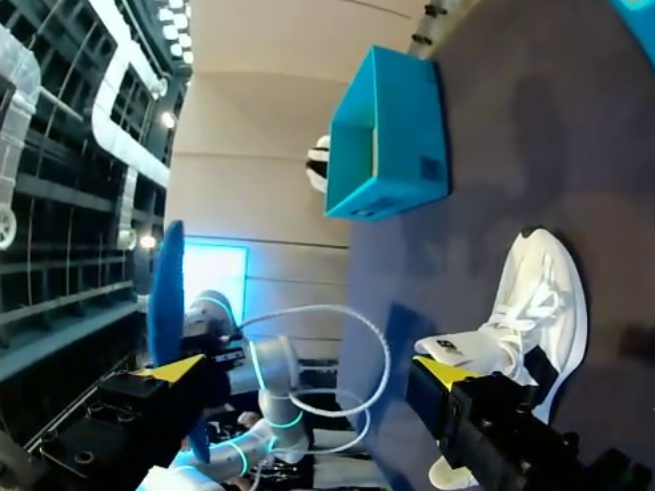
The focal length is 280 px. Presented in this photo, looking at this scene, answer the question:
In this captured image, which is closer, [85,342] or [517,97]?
[517,97]

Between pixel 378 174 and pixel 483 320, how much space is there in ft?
0.876

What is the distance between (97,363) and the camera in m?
4.139

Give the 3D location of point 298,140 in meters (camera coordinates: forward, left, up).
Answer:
(2.091, 0.216, 0.829)

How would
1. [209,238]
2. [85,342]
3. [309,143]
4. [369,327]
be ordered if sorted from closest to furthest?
[369,327] → [209,238] → [309,143] → [85,342]

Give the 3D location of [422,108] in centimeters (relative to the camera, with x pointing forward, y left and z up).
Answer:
(45.1, -17.7, 25.2)

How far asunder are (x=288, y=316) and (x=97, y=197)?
5069 mm

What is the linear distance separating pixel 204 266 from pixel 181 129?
3.702ft

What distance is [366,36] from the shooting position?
1.706 metres

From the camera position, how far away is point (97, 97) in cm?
286.9

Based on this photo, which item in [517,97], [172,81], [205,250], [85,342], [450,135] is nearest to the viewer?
[517,97]

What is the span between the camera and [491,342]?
0.653 feet

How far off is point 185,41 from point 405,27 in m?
4.927

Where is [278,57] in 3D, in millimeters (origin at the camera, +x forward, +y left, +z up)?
(1887, 367, 1534)

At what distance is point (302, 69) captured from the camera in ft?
6.725

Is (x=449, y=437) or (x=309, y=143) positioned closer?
(x=449, y=437)

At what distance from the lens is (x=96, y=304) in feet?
14.990

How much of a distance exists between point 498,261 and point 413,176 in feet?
0.631

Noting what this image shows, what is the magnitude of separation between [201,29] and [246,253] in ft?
5.808

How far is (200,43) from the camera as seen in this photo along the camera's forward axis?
159.7cm

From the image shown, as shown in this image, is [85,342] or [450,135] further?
[85,342]

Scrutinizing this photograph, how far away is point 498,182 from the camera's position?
13.18 inches

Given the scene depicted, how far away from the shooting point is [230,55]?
1788mm
